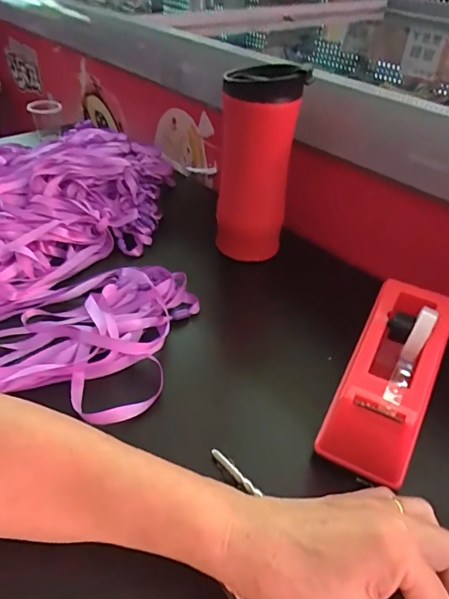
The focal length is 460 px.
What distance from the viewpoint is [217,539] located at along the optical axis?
229 mm

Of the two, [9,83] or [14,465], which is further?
[9,83]

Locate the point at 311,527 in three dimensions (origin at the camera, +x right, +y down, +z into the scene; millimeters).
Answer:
(44, 116, 237)

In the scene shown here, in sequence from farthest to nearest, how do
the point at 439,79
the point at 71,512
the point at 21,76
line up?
1. the point at 439,79
2. the point at 21,76
3. the point at 71,512

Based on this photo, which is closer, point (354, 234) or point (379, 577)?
point (379, 577)

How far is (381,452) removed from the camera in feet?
0.981

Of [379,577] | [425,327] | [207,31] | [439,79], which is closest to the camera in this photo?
[379,577]

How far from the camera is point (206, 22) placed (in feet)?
3.180

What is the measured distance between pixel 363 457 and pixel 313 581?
102 mm

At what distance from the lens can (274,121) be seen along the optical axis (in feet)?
1.396

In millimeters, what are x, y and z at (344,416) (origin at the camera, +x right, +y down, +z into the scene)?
(77, 75, 299)

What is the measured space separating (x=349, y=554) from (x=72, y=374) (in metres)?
0.239

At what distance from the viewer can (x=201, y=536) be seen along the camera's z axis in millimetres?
230

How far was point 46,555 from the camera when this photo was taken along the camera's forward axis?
26.7 centimetres

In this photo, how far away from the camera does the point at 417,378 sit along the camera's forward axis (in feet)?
1.056

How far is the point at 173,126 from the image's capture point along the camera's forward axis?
0.715 m

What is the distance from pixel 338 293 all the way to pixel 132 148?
0.329 metres

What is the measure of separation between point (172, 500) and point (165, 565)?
0.052 metres

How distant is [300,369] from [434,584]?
1.431ft

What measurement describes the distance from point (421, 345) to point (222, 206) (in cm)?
26.1

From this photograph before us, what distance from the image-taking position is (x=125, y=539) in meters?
0.249

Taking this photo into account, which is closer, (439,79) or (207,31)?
(207,31)

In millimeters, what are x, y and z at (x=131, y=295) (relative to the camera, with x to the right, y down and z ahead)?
(-90, -3, 449)
